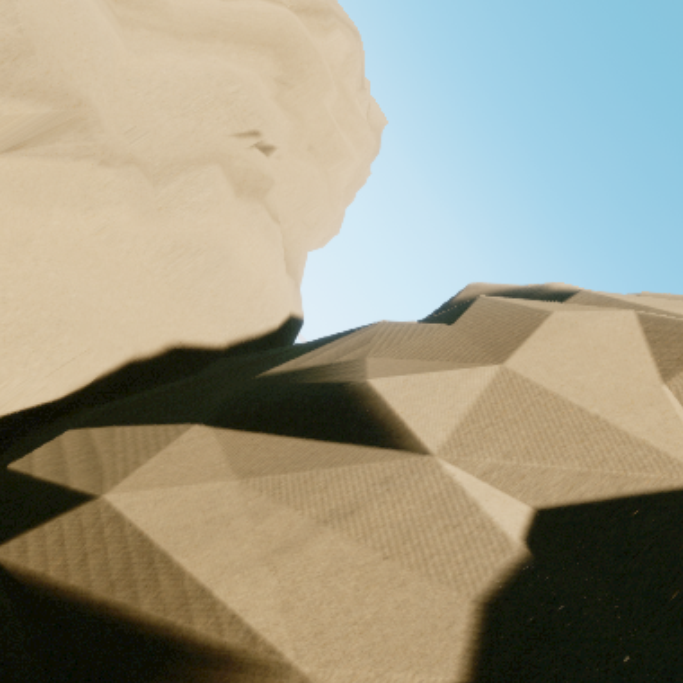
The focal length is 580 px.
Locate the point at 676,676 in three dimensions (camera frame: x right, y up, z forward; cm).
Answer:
(122, -122, 200)

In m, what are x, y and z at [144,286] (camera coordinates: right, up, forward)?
(-2.00, 0.60, 6.34)

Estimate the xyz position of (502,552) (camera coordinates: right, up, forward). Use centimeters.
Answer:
(73, -94, 255)

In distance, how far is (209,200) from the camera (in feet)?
21.7

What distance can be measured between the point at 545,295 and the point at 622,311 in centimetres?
144

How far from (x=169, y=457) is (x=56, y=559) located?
73 centimetres

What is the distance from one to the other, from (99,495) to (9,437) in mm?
2843

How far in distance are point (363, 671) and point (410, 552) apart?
20.8 inches

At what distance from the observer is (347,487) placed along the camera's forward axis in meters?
3.04

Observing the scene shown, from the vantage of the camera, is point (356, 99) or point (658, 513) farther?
point (356, 99)

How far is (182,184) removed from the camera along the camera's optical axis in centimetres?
649

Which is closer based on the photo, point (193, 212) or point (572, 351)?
point (572, 351)

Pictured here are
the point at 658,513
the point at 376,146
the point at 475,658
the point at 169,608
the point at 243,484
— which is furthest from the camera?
the point at 376,146

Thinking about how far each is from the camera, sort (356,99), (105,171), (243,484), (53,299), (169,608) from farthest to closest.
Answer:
(356,99)
(105,171)
(53,299)
(243,484)
(169,608)

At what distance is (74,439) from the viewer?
447 cm

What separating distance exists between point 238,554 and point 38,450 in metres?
2.30

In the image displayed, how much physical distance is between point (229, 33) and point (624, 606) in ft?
24.0

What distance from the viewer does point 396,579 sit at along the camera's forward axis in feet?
8.54

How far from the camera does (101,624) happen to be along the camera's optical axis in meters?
3.08

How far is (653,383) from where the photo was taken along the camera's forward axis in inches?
123

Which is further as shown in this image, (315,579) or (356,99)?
(356,99)

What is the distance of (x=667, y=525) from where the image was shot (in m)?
2.45

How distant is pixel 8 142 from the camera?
560cm
